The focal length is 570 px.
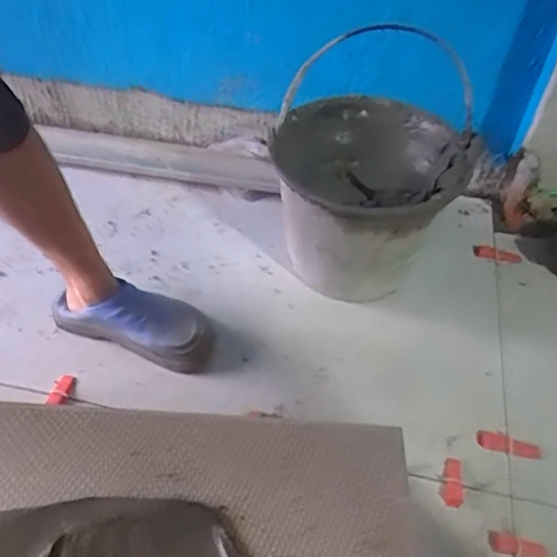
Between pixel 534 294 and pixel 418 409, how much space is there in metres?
0.33

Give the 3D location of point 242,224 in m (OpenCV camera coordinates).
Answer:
(-0.074, -0.111, 1.153)

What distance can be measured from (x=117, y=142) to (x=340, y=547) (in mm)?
1019

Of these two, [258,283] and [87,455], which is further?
[258,283]

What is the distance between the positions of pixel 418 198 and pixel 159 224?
0.50m

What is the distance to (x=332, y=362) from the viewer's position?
921 mm

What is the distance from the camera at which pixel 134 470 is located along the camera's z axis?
1.710 ft

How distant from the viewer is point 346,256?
89.3 cm

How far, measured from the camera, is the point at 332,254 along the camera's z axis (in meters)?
0.91

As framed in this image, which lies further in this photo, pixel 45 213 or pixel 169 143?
pixel 169 143

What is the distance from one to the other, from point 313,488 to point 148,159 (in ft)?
2.94

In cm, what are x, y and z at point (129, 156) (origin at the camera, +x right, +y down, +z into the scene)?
(-32.3, -26.3, 122.7)

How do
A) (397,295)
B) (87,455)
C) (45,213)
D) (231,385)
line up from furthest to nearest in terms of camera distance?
(397,295) > (231,385) > (45,213) > (87,455)

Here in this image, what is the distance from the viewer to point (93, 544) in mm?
466

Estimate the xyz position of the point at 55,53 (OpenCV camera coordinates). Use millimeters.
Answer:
(-461, -464, 1169)

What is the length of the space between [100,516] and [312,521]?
18.1cm

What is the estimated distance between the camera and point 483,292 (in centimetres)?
103.2

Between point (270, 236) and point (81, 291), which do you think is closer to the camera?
point (81, 291)

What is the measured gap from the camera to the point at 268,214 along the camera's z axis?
3.661ft

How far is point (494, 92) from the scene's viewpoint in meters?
1.05

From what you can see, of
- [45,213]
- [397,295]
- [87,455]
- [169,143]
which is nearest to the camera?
[87,455]

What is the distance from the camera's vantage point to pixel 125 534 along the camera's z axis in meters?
0.47

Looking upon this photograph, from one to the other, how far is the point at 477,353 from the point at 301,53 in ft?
2.14
